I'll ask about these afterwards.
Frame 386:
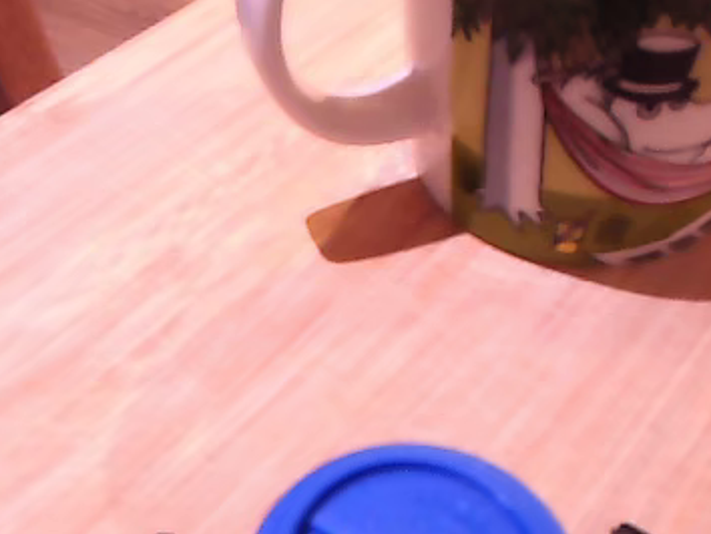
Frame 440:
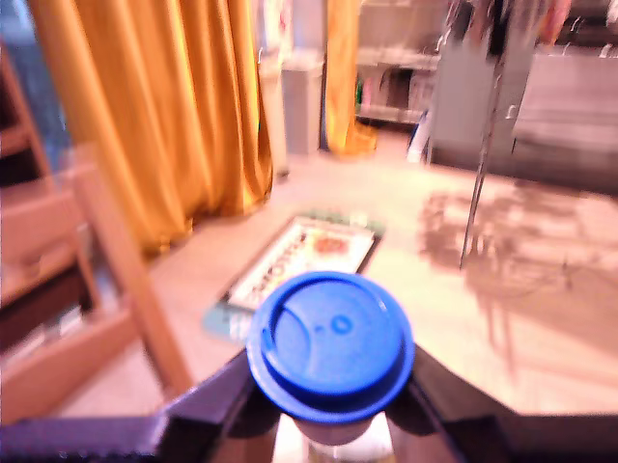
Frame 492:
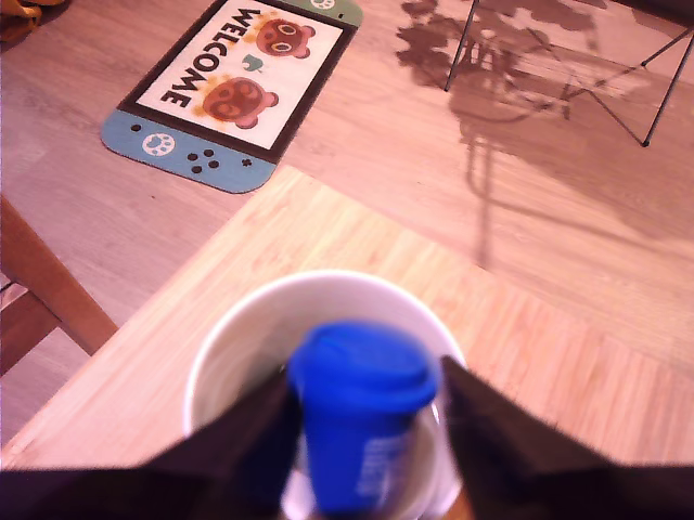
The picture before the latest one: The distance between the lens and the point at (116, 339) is 438 mm.
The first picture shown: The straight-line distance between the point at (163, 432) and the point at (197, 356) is 17 mm.
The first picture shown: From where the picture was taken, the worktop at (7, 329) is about 165 mm away.
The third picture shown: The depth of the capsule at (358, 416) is 100 mm.
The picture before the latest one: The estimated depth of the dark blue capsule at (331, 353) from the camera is 93 mm.
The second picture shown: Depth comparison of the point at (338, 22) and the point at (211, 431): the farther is the point at (338, 22).
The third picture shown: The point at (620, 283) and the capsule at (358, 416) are 1243 mm apart.
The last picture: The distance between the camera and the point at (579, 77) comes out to 1558 mm.
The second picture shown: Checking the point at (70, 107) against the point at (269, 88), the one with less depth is the point at (70, 107).
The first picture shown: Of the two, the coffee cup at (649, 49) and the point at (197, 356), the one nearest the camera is the coffee cup at (649, 49).
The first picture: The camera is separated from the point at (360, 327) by 166 mm.
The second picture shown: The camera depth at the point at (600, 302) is 1459 mm.
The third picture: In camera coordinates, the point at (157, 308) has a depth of 228 mm.
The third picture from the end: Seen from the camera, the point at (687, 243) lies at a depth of 178 mm.
